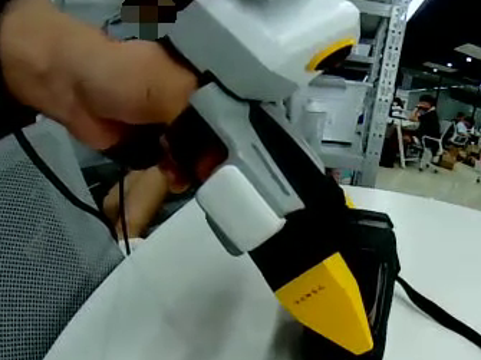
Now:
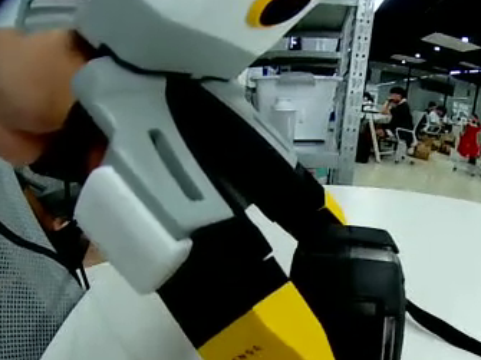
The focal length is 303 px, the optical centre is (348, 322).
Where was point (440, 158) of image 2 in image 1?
[464, 169]
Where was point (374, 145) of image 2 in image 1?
[400, 151]
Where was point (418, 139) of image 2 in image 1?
[444, 149]
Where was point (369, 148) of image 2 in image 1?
[395, 153]
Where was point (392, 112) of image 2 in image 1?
[421, 119]
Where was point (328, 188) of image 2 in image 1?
[349, 189]
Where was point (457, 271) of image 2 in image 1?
[456, 269]
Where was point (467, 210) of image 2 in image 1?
[476, 219]
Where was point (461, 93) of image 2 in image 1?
out of view
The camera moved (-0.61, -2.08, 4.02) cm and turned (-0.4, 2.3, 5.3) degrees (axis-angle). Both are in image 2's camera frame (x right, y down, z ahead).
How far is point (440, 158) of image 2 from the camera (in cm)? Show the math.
Match in image 1: (464, 169)
Lens distortion: too large to triangulate
Depth ≈ 439.5 cm
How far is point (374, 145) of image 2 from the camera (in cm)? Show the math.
Match in image 1: (400, 151)
Lens distortion: too large to triangulate
Depth ≈ 349.4 cm
